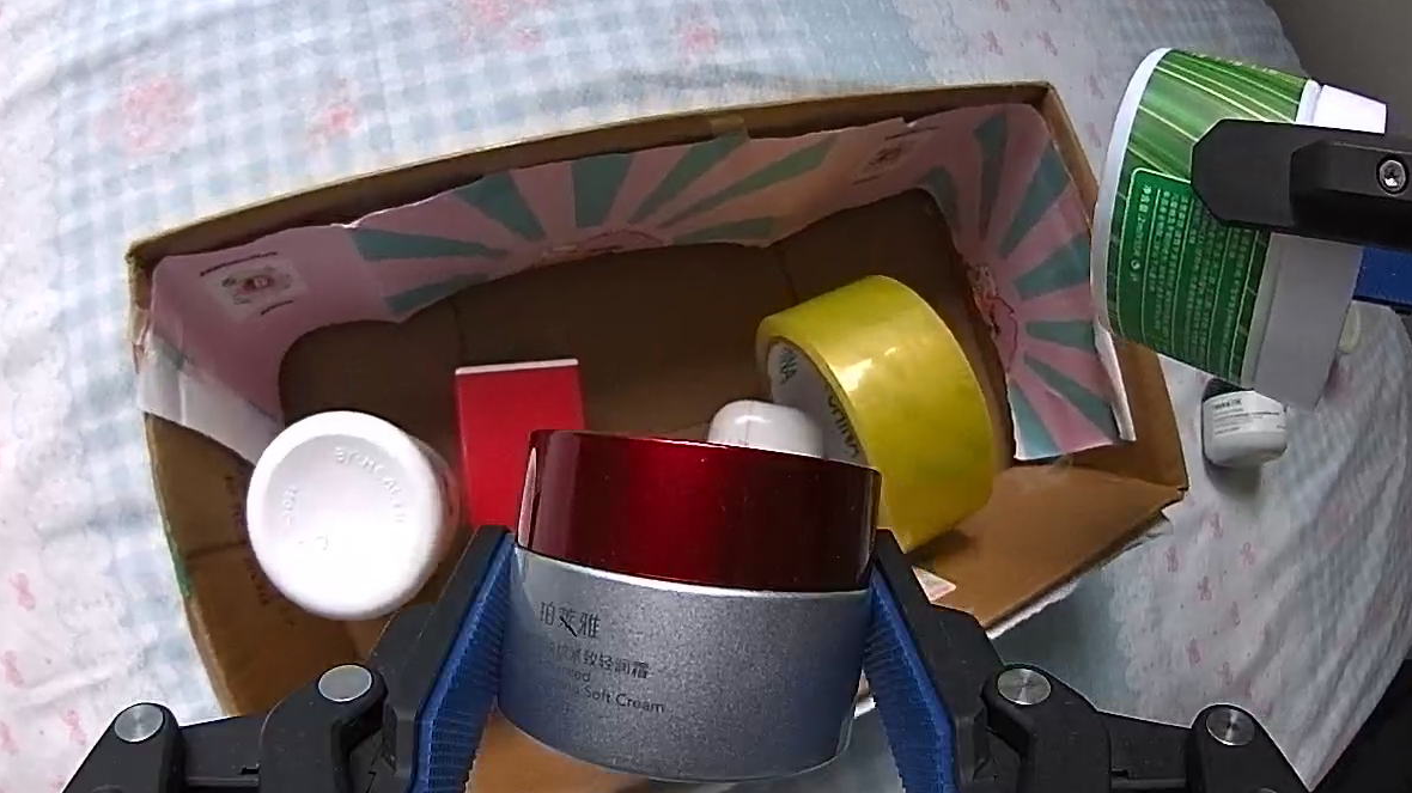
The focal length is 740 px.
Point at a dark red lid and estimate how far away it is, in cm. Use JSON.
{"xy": [697, 513], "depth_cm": 8.9}
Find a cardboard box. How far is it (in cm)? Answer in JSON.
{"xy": [657, 330], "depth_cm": 28.7}
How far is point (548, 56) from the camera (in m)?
0.30
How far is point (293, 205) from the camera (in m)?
0.17
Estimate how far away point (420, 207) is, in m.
0.19
